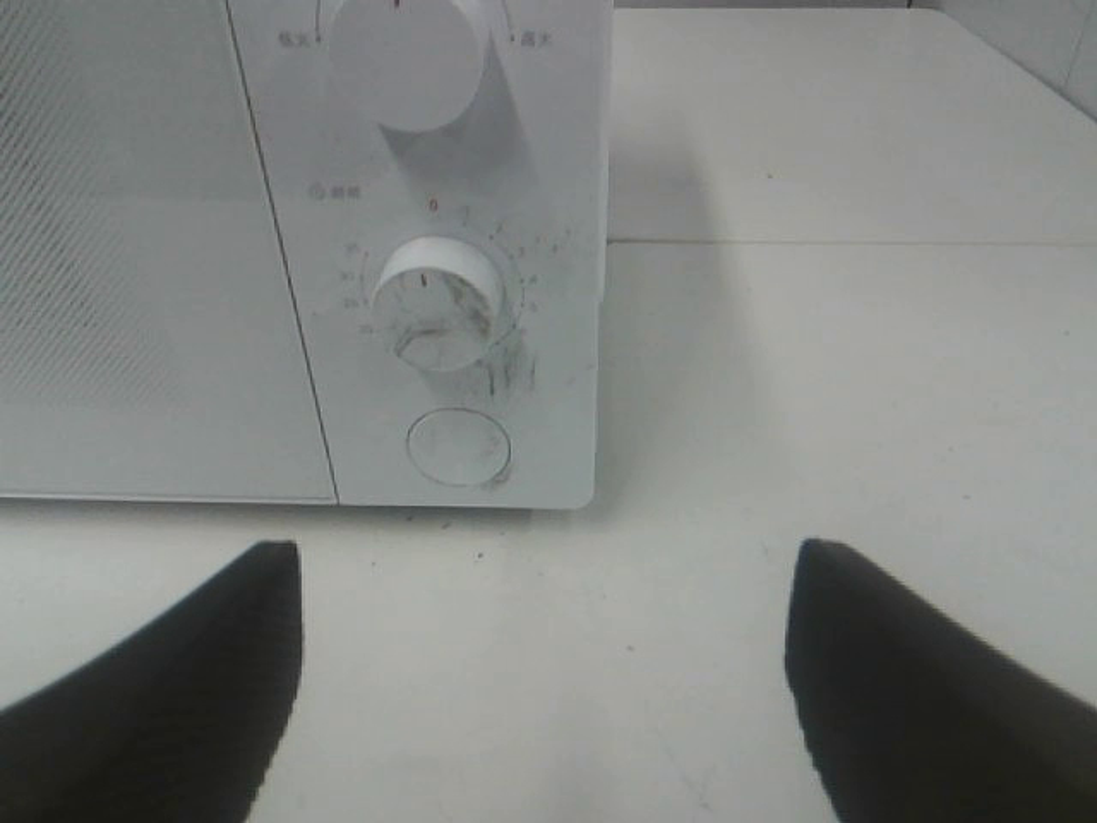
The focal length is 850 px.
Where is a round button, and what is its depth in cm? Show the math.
Location: (458, 446)
Opposite edges: (408, 447), (509, 447)
Size in pixels = 509 − 408 = 101 px
Real size ≈ 3.5 cm
Depth = focal length × real size ÷ size in pixels = 850 × 3.5 ÷ 101 = 29.5 cm
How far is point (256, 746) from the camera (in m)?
0.10
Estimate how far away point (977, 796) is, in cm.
7.6
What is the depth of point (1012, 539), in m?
0.32
